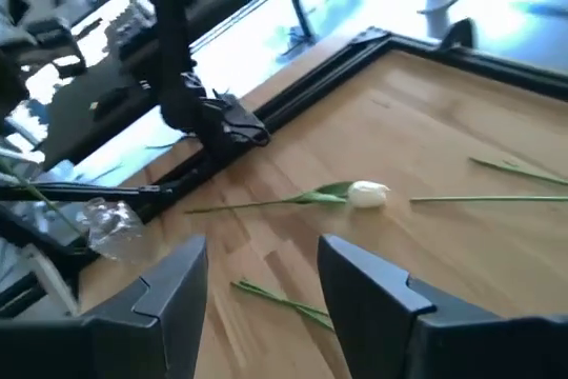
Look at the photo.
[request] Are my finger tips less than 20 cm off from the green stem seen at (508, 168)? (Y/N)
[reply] N
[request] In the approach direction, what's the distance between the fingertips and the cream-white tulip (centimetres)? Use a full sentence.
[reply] Ignoring sideways offset, the cream-white tulip is ahead of the fingertips along the tool axis by 30.5 cm.
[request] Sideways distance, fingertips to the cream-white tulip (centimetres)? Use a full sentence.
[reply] The lateral offset of the cream-white tulip from the gripper fingertips is 14.8 cm to the right.
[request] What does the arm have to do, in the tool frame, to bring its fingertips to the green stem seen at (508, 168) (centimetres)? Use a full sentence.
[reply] In the tool frame, the offset from the fingertips to the green stem seen at (508, 168) is 29.7 cm to the right, 5.8 cm down and 27.5 cm forward.
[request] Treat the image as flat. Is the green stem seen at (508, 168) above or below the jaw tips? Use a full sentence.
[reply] In the image, the green stem seen at (508, 168) is above the jaw tips.
